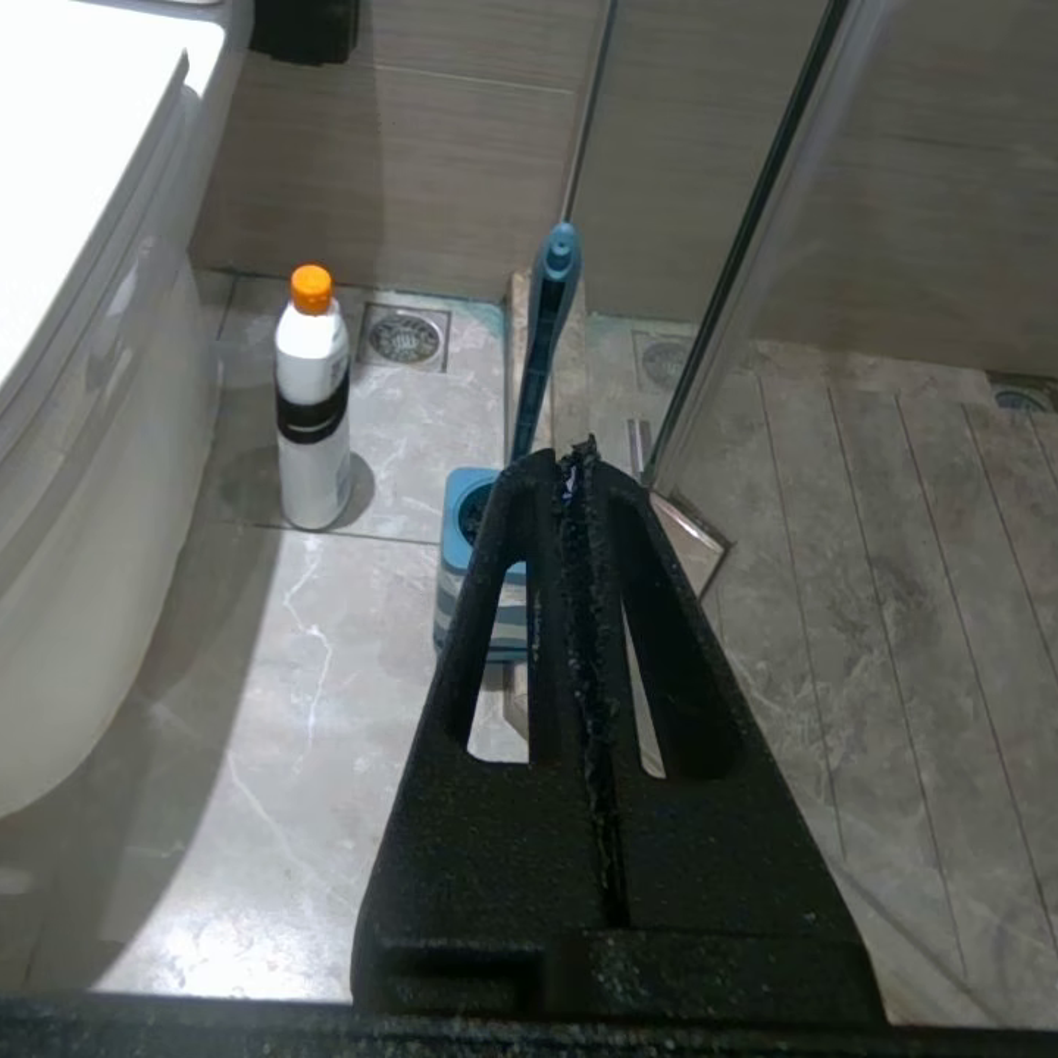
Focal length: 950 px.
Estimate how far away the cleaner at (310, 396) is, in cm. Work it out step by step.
Real span ≈ 6.1 cm
Edge pixels: (275, 396), (347, 396)
Span in the image = 347 - 275 = 72 px
Depth = focal length × real span / span in the image = 950 × 6.1 / 72 = 80.5 cm
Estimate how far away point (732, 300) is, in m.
0.45
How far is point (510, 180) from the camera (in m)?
0.99
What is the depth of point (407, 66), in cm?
90.3
